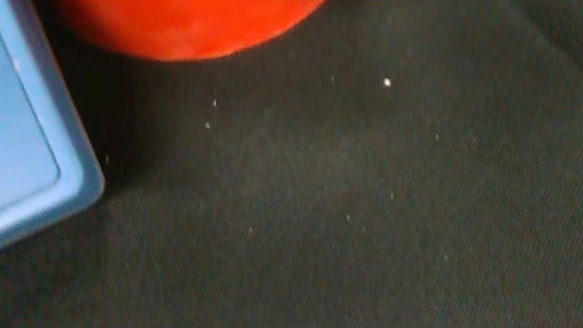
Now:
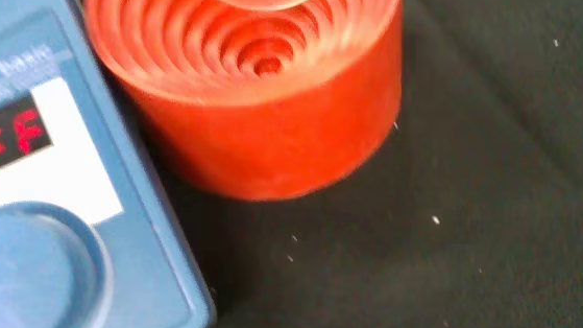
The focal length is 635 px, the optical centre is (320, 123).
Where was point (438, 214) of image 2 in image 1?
[390, 76]
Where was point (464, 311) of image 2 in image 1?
[415, 183]
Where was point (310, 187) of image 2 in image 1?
[236, 44]
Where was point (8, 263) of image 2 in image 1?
out of view
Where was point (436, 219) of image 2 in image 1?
[387, 82]
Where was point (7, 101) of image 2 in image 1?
out of view
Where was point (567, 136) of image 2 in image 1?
out of view
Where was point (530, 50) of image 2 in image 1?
out of view
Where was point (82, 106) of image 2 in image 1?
out of view
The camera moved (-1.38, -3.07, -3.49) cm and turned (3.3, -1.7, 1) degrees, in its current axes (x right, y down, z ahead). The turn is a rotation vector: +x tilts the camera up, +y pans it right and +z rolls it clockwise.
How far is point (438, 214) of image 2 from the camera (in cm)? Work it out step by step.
Same point in image 1: (390, 76)
Lens distortion: small
Without the rotation = (390, 76) rotated by (-3.3, 1.7, -1) degrees = (408, 111)
Parallax in y = 111 − 214 = -103 px
Pixels from centre = 111 − 123 = -12 px
Depth = (focal length × move down − pixels from centre × move ahead) ÷ parallax = (635 × (-3.07) − (-12) × (-3.49)) ÷ (-103) = (-1949.45 − 41.88) ÷ (-103) = -1991.33 ÷ (-103) = 19.3 cm
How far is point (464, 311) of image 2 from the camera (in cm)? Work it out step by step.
Same point in image 1: (415, 183)
Lens distortion: small
Without the rotation = (415, 183) rotated by (-3.3, 1.7, -1) degrees = (436, 219)
Parallax in y = 219 − 311 = -92 px
Pixels from centre = 219 − 123 = 96 px
Depth = (focal length × move down − pixels from centre × move ahead) ÷ parallax = (635 × (-3.07) − 96 × (-3.49)) ÷ (-92) = (-1949.45 − (-335.04)) ÷ (-92) = -1614.41 ÷ (-92) = 17.5 cm
